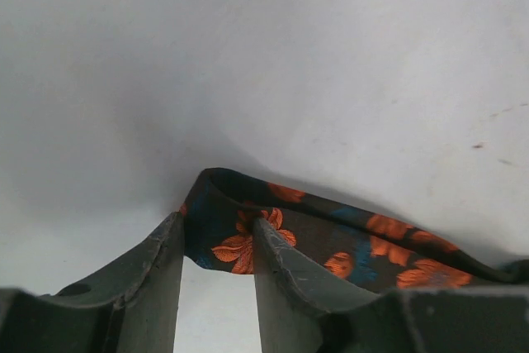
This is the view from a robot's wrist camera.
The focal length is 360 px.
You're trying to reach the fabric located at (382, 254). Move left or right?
right
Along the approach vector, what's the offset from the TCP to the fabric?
1.1 centimetres
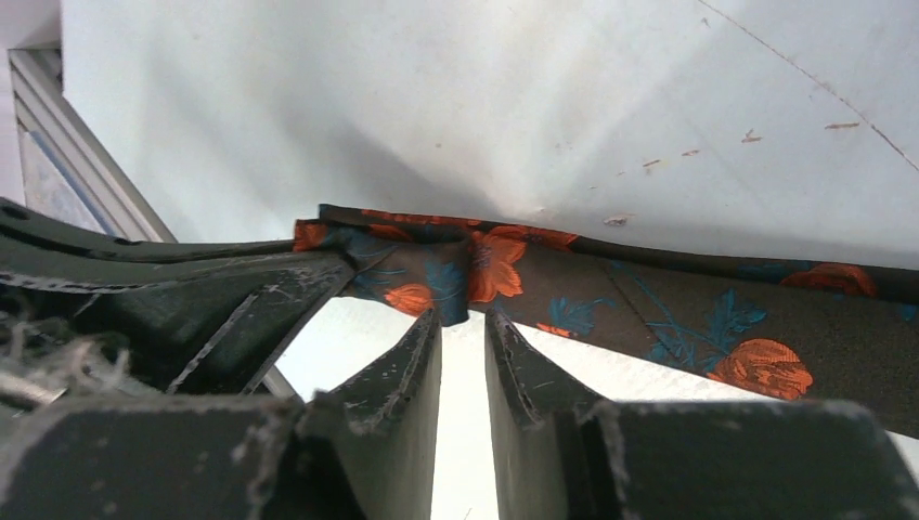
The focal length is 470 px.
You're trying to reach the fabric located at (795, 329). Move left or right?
right
